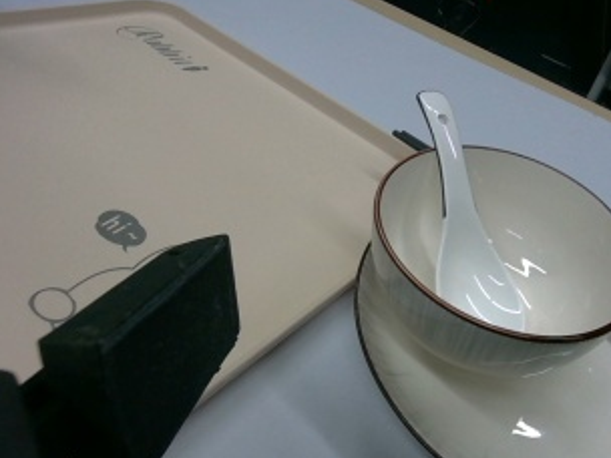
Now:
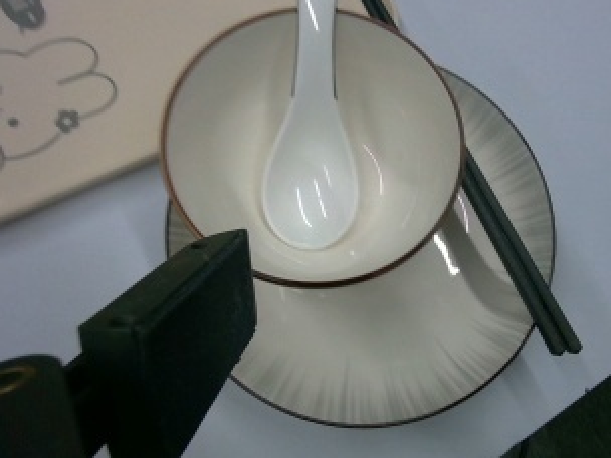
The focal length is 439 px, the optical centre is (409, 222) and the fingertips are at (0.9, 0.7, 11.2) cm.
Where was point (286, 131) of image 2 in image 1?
[445, 245]
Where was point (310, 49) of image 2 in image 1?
[452, 175]
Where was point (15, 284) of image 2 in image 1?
out of view
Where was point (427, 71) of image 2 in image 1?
[552, 175]
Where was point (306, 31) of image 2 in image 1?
[447, 161]
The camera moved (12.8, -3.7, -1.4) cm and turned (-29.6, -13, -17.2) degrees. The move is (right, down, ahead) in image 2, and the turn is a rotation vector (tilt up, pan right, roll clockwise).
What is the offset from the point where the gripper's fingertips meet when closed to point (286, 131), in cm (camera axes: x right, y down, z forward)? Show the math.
Same point in image 1: (445, 245)
Lens distortion: small
With the camera's turn undone = (445, 245) rotated by (29.6, 13, 17.2) degrees = (588, 29)
Disparity in x = 588 - 286 = 302 px
Pixels from centre = 588 - 409 = 179 px
Depth = (focal length * move right - pixels from centre * move ahead) / disparity = (439 * 12.8 - 179 * (-1.4)) / 302 = (5619.2 - (-250.6)) / 302 = 5869.8 / 302 = 19.4 cm
Right of the camera = (x - centre x) * depth / focal length = (286 - 409) * 19.4 / 439 = -5.4 cm
Down from the camera = (y - centre y) * depth / focal length = (131 - 222) * 19.4 / 439 = -4.0 cm
Offset = (right, down, depth) - fingertips = (-5.4, -4.0, 19.4) - (0.9, 0.7, 11.2) = (-6.3, -4.7, 8.2) cm
Between the fingers? no
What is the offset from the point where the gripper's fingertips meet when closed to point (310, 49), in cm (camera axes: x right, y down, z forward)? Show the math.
Same point in image 1: (452, 175)
Lens distortion: small
With the camera's turn undone = (452, 175) rotated by (29.6, 13, 17.2) degrees = (636, -63)
Disparity in x = 636 - 310 = 326 px
Pixels from centre = 636 - 409 = 227 px
Depth = (focal length * move right - pixels from centre * move ahead) / disparity = (439 * 12.8 - 227 * (-1.4)) / 326 = (5619.2 - (-317.8)) / 326 = 5937 / 326 = 18.2 cm
Right of the camera = (x - centre x) * depth / focal length = (310 - 409) * 18.2 / 439 = -4.1 cm
Down from the camera = (y - centre y) * depth / focal length = (49 - 222) * 18.2 / 439 = -7.2 cm
Offset = (right, down, depth) - fingertips = (-4.1, -7.2, 18.2) - (0.9, 0.7, 11.2) = (-5.0, -7.9, 7.0) cm
Between the fingers? no
